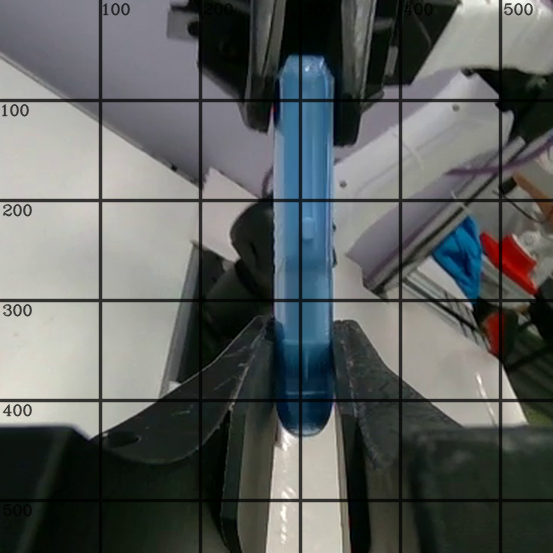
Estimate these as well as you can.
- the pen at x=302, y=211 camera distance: 12.1 centimeters
